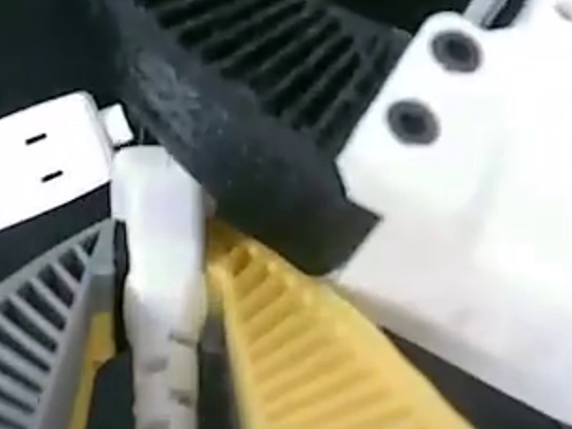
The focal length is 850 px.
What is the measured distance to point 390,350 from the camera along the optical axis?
10.5 cm

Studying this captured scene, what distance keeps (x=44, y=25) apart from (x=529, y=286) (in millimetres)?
210

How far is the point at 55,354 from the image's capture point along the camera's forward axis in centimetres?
10.1

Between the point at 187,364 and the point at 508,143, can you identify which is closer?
the point at 508,143

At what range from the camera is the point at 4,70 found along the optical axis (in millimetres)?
266

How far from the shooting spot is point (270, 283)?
0.120 m

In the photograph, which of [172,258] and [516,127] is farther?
[172,258]

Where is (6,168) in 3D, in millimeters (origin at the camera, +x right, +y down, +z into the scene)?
(-85, -13, 254)

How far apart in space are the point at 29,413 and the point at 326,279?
0.139ft

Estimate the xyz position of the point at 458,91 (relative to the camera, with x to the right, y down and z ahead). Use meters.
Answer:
(0.018, -0.013, 0.094)

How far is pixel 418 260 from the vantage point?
10.1 cm

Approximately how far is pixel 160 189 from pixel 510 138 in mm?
54

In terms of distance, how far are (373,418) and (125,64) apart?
2.05 inches

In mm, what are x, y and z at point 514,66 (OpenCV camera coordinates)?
(24, -16, 94)

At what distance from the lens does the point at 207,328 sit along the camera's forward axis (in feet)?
0.412

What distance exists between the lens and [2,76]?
26.6 cm

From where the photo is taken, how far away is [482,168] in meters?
0.091

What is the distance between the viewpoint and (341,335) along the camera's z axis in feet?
0.356

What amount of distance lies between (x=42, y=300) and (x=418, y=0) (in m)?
0.068

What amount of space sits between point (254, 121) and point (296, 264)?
2.7 centimetres

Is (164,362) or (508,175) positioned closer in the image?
(508,175)
